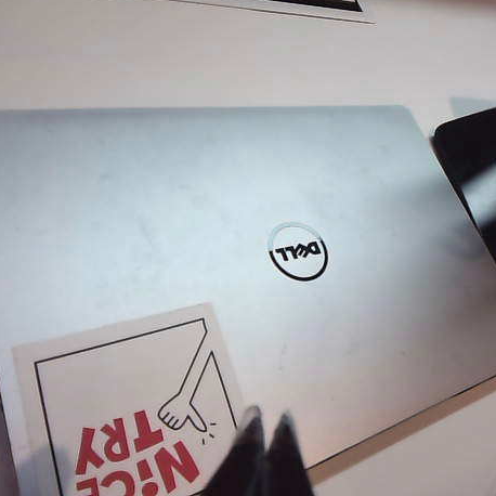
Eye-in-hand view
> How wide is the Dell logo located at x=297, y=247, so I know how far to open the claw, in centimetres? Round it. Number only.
4
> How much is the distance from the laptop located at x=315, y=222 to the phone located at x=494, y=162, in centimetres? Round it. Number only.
22
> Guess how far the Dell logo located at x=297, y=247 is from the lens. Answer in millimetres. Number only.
305
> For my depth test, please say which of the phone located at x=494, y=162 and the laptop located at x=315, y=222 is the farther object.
phone
